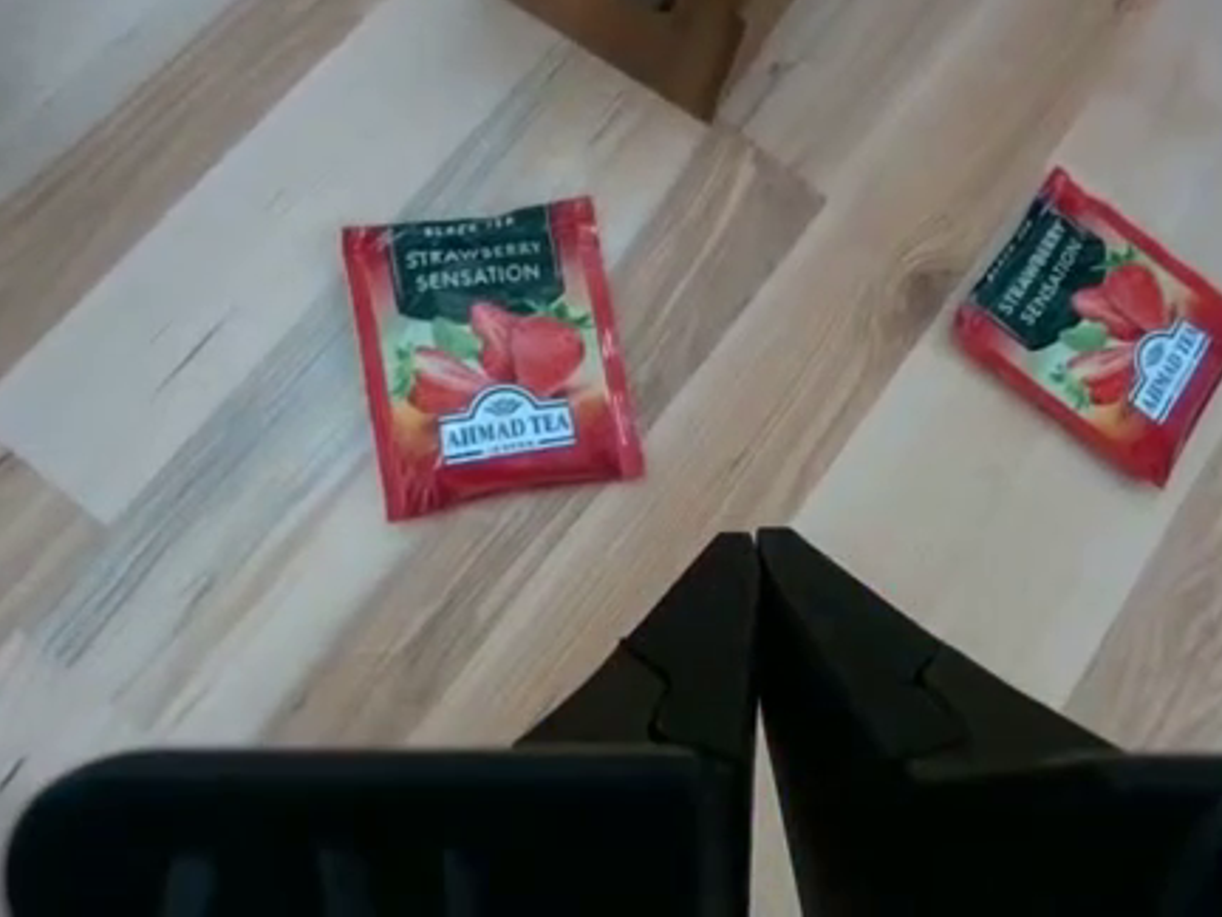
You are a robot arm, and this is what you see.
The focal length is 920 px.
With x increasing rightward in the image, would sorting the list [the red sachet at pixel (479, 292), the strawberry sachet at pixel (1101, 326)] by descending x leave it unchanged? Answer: No
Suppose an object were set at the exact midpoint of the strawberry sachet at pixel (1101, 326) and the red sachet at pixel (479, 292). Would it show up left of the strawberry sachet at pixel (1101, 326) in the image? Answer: Yes
